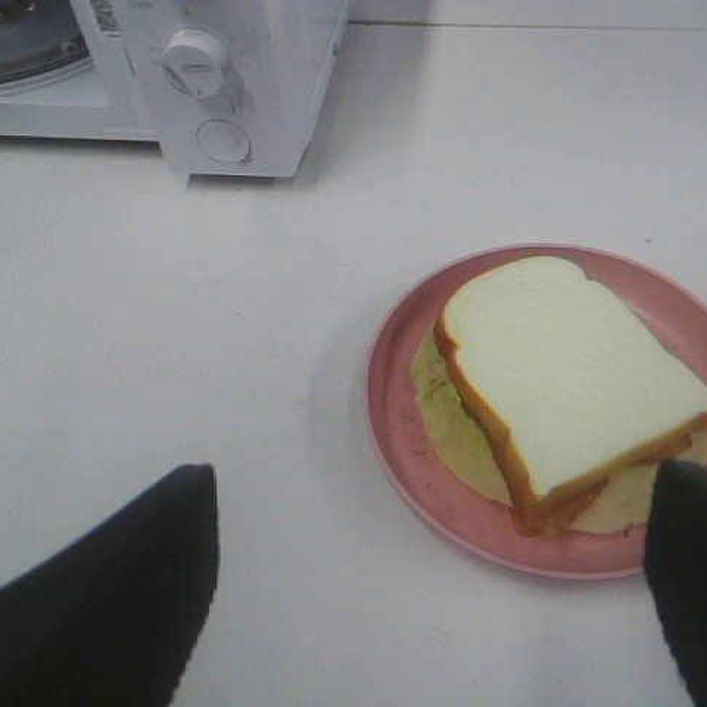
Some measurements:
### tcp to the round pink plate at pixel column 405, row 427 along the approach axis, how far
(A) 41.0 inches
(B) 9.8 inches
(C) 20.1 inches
B

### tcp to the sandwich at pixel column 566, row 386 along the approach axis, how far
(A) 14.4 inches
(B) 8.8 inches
B

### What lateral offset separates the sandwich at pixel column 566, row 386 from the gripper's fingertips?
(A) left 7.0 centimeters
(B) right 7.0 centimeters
B

